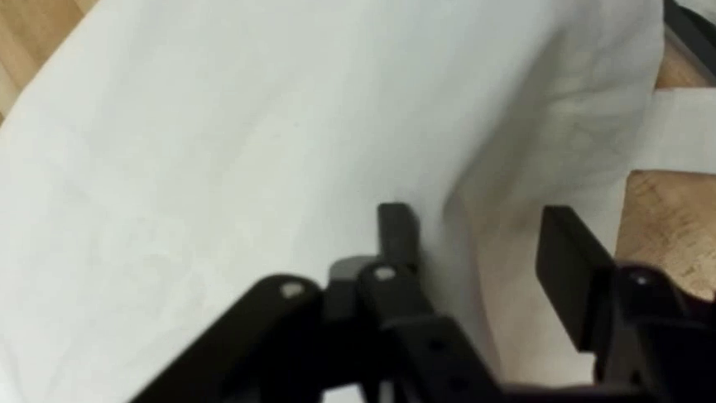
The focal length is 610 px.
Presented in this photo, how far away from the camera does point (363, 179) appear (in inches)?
8.04

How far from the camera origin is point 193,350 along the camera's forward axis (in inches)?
3.96

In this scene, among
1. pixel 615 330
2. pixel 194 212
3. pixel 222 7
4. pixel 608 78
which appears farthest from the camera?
pixel 194 212

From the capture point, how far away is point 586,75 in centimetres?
16.7

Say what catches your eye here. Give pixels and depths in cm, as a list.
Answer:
- white cloth bag (235,128): 23.6 cm

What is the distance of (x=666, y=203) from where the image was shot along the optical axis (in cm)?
18.3

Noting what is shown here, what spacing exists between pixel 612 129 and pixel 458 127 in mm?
44

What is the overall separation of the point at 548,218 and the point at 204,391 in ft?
0.34

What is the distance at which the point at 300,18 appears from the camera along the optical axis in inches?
8.31

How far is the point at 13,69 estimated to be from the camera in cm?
35.2

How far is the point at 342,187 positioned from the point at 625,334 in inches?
4.71

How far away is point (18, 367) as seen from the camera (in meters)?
0.32

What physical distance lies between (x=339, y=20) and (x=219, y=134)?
7.0 cm

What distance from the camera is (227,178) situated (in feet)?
0.80

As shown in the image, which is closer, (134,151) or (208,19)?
(208,19)

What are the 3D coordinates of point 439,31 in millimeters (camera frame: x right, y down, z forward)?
(24, -51, 179)

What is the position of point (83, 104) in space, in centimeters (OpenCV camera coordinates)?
(-12.1, -4.3, 26.8)

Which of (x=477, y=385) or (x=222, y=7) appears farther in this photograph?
(x=222, y=7)
